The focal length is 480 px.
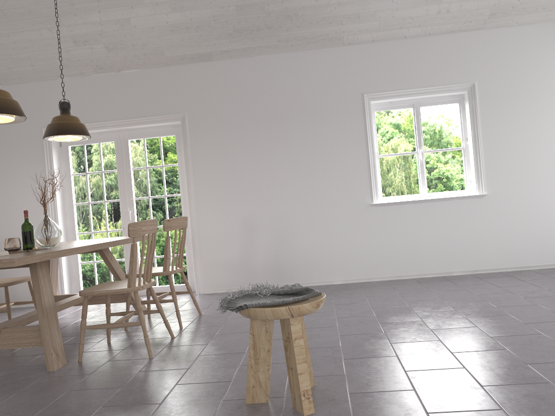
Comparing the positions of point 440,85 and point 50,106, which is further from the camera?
point 50,106

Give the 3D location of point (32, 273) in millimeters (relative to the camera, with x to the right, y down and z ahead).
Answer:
(-1675, 451, 3290)

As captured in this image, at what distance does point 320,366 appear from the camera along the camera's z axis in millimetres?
2680

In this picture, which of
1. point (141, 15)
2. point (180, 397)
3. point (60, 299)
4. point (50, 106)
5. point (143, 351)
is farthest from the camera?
point (50, 106)

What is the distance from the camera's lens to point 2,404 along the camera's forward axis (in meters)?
2.52

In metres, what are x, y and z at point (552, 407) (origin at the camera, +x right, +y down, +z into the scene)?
(1.11, 0.81, 1.95)

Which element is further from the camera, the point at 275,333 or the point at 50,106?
the point at 50,106

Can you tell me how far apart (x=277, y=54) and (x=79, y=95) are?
2.35 metres

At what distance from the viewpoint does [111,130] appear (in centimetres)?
572

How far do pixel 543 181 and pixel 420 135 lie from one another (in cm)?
138

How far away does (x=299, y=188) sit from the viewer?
5408 mm

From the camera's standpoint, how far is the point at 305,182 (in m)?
5.40

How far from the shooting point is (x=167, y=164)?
574 centimetres

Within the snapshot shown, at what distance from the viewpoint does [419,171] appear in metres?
5.48

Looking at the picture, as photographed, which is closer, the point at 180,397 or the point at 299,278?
the point at 180,397

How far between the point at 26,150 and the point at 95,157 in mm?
773

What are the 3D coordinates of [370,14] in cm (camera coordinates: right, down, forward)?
(97, -203, 504)

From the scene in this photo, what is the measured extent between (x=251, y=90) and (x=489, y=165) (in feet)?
9.01

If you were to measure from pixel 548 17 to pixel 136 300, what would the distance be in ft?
16.5

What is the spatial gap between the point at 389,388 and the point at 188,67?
14.3ft

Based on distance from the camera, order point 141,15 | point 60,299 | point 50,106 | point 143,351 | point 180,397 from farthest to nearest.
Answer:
point 50,106, point 141,15, point 60,299, point 143,351, point 180,397

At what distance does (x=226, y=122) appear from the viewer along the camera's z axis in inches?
215

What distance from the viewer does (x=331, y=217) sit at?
17.6ft
